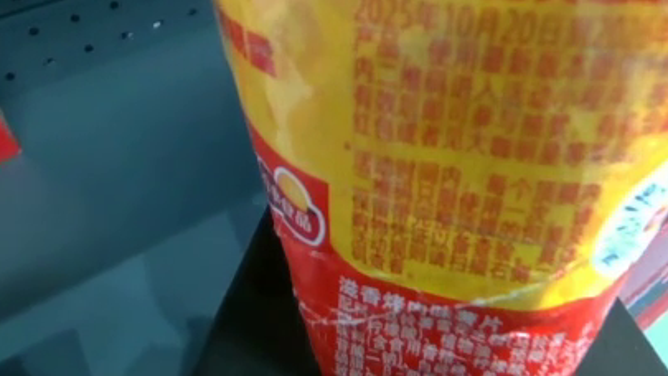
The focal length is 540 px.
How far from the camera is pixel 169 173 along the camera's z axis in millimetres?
312

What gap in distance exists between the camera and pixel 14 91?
0.32 m

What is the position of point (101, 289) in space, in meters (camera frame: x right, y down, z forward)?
(-0.110, 0.048, 0.268)

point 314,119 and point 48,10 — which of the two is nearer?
point 314,119

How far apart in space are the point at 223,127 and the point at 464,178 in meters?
0.30

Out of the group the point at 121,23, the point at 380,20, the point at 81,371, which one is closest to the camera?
the point at 380,20

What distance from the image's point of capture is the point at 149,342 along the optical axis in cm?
25.5

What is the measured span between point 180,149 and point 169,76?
0.06m

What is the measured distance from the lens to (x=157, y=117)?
33.6cm

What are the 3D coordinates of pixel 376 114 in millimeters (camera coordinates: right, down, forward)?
(4, -6, 45)

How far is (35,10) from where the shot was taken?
0.30m

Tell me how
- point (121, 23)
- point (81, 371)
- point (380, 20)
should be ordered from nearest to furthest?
point (380, 20), point (81, 371), point (121, 23)

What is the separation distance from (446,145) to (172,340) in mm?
238

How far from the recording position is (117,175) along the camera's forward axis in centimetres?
30.8

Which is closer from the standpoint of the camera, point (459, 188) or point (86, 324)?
point (459, 188)

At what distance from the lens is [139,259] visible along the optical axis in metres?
0.28

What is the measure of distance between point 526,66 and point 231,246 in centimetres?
25.9

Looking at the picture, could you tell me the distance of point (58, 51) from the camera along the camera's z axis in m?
0.33

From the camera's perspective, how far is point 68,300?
0.866 feet

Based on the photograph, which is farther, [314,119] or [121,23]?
[121,23]

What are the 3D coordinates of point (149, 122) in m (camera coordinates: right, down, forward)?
(-0.110, -0.040, 0.333)

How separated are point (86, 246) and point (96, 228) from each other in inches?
0.42

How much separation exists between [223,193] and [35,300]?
0.10 metres
